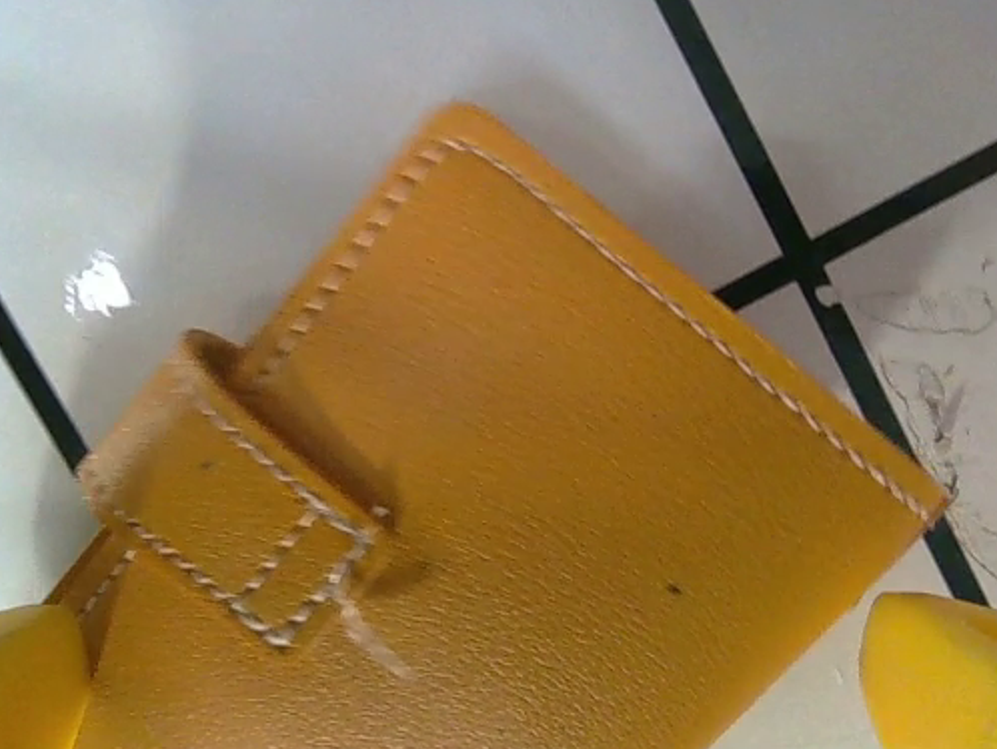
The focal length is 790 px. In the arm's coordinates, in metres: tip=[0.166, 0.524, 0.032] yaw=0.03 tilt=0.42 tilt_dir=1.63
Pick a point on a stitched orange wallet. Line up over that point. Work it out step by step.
Stitched orange wallet: at (591, 503)
Spot straight below the gripper: (467, 642)
Gap right in the image ≈ 0.015 m
Gap up in the image ≈ 0.018 m
Image right, in the arm's axes = (cos(yaw), sin(yaw)) = (cos(0.03), sin(0.03)) = (1.000, 0.030)
Image up, in the arm's axes = (-sin(yaw), cos(yaw)) = (-0.030, 1.000)
Move = gap right × image right + gap up × image up = 0.015 × (1.000, 0.030) + 0.018 × (-0.030, 1.000) = (0.014, 0.018) m
Target = tip + move = (0.166, 0.524) + (0.014, 0.018) = (0.180, 0.542) m
Distance to move = √(0.014² + 0.018²) = 0.023 m
Lined up before the move (within 0.02 m)? 0.023 ≥ 0.02, so no
